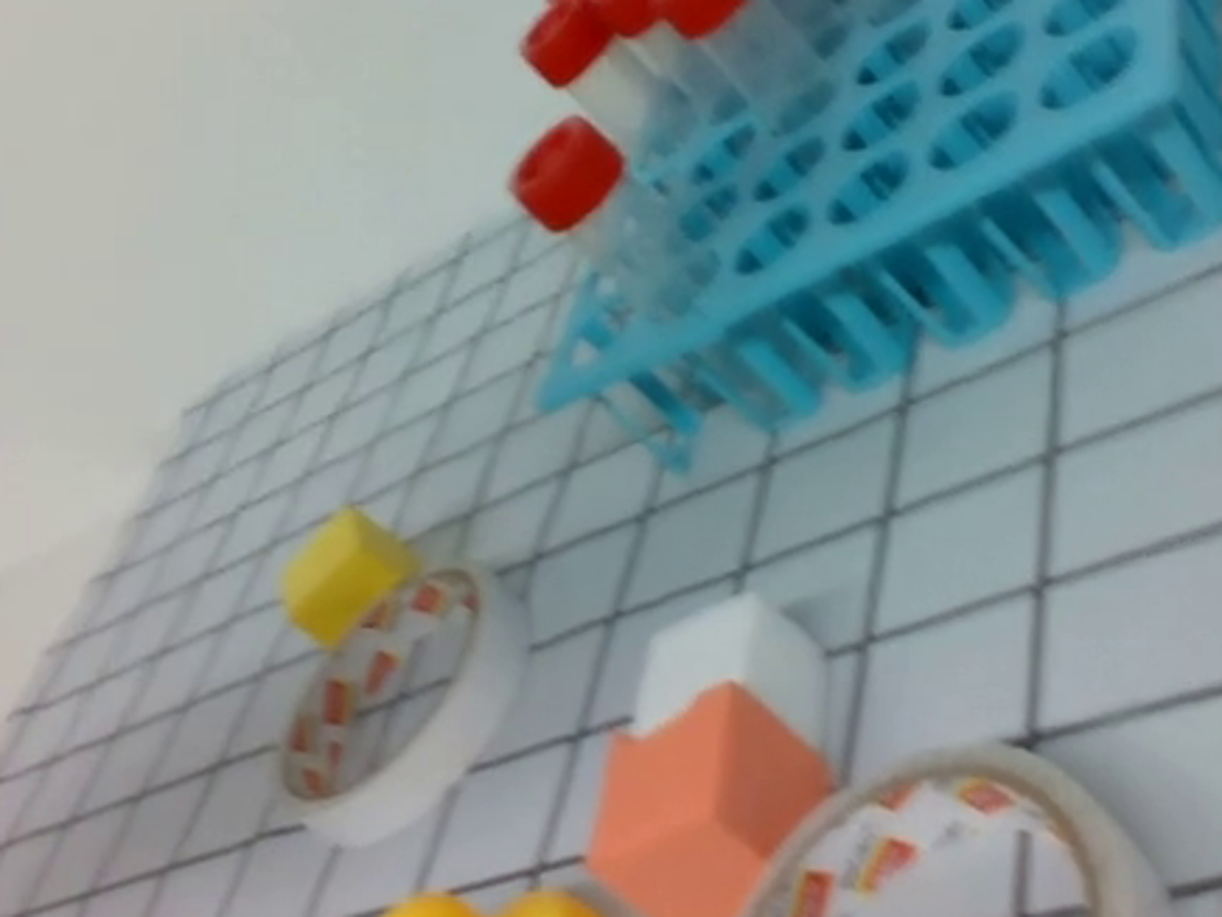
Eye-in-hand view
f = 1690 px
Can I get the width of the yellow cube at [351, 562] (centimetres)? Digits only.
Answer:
4.1
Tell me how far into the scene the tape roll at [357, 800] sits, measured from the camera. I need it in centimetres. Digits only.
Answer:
46.9
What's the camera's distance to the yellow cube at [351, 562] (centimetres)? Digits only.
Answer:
54.2
